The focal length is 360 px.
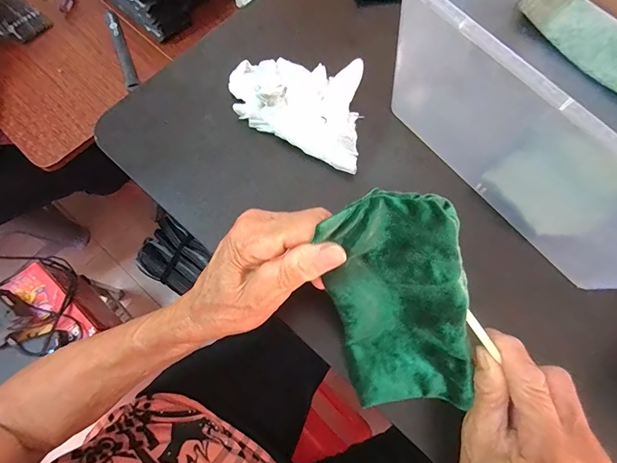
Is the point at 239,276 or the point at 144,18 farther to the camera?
the point at 144,18

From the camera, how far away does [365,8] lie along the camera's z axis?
0.42m

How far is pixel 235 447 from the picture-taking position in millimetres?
377

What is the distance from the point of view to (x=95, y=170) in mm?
879

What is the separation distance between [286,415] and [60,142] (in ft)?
1.85

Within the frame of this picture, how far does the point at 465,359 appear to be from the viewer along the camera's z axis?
0.24m

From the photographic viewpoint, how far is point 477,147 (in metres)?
0.35

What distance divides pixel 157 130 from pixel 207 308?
21.6 centimetres

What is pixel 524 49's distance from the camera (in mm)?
401

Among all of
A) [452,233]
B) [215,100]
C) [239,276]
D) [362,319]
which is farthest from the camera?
[215,100]

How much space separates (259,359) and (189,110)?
1.114 ft

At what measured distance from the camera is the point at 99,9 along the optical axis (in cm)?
67.2

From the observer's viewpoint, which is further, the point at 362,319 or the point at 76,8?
the point at 76,8

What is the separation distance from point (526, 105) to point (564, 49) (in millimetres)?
119

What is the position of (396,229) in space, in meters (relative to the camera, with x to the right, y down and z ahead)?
(0.052, -0.001, 0.213)

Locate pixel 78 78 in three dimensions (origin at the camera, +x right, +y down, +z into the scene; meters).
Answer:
(-0.408, -0.271, 0.642)

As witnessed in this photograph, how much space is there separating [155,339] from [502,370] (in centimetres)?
23.0

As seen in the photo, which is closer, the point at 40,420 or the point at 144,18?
the point at 40,420

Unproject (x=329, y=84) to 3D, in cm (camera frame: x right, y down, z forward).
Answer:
(2.1, -14.5, 35.6)

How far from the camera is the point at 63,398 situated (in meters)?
0.27

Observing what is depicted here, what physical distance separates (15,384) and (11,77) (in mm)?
607

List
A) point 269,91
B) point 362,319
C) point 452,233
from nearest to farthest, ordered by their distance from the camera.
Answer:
point 452,233 → point 362,319 → point 269,91

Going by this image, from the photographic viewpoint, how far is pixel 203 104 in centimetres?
36.6
